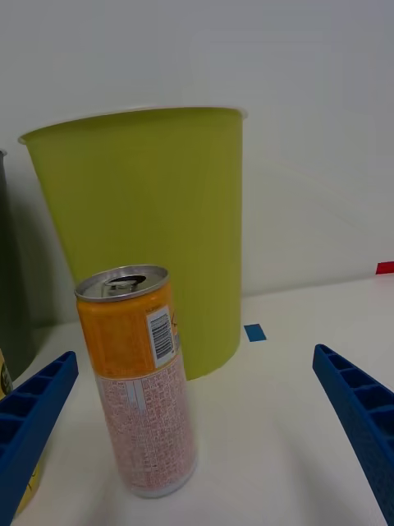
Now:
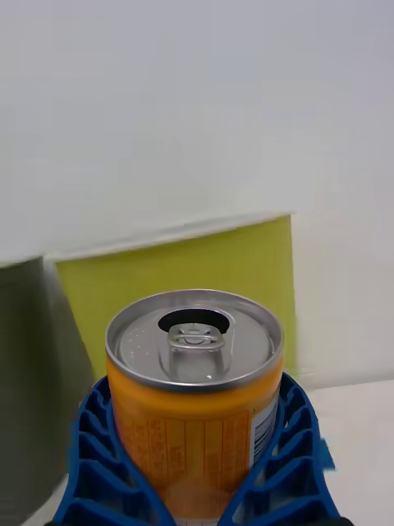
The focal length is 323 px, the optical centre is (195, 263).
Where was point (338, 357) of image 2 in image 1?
[271, 267]
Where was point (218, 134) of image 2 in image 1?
[180, 47]
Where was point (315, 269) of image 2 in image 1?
[257, 187]
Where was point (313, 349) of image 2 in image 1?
[251, 259]
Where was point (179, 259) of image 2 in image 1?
[152, 119]
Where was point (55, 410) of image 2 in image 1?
[16, 296]
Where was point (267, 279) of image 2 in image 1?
[222, 155]
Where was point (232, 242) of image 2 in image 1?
[197, 112]
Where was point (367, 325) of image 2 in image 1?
[296, 239]
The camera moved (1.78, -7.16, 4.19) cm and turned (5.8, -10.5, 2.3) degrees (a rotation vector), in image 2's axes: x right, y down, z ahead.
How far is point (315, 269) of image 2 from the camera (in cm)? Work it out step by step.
In image 1: (257, 187)
Lens distortion: small
Without the rotation = (257, 187) rotated by (-5.8, 10.5, -2.3) degrees = (317, 214)
Parallax in y = 214 - 269 = -55 px
Pixels from centre = 214 - 263 = -49 px
Depth = (focal length * move down - pixels from centre * move ahead) / parallax = (323 * (-7.16) - (-49) * 4.19) / (-55) = (-2312.68 - (-205.31)) / (-55) = -2107.37 / (-55) = 38.3 cm
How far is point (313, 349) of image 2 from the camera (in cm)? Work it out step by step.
In image 1: (251, 259)
Lens distortion: small
Without the rotation = (251, 259) rotated by (-5.8, 10.5, -2.3) degrees = (316, 289)
Parallax in y = 289 - 349 = -60 px
Pixels from centre = 289 - 263 = 26 px
Depth = (focal length * move down - pixels from centre * move ahead) / parallax = (323 * (-7.16) - 26 * 4.19) / (-60) = (-2312.68 - 108.94) / (-60) = -2421.62 / (-60) = 40.4 cm
